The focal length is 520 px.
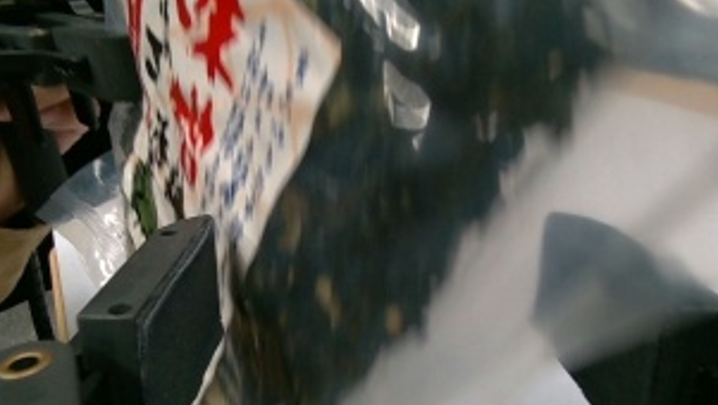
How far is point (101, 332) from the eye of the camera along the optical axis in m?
0.066

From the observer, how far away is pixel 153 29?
156 mm

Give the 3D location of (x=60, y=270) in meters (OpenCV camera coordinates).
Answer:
(-0.269, 0.061, 0.453)

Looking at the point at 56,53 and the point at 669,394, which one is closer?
the point at 669,394

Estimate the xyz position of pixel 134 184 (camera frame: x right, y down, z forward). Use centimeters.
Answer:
(-8.4, -0.7, 19.0)

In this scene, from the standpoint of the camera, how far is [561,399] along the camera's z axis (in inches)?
10.33

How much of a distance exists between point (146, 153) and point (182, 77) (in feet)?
0.137

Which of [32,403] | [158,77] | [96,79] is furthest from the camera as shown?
[96,79]

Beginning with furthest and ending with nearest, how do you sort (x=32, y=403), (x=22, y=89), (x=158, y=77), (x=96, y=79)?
(x=22, y=89)
(x=96, y=79)
(x=158, y=77)
(x=32, y=403)

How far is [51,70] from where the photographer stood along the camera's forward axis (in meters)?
0.192

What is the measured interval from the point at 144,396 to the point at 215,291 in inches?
1.35

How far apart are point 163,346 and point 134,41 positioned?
13.0 cm

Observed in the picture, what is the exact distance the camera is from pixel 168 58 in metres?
0.152

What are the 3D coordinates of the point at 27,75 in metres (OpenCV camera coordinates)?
(-0.130, -0.050, 0.198)

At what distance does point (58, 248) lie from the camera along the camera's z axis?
1.580 feet

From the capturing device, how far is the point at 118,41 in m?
0.171

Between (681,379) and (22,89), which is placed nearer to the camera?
(681,379)

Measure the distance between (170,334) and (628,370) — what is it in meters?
0.067

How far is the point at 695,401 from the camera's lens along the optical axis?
7.3 cm

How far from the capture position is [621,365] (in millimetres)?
78

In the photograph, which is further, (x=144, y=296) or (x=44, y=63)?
(x=44, y=63)

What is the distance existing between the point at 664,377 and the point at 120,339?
0.073 meters
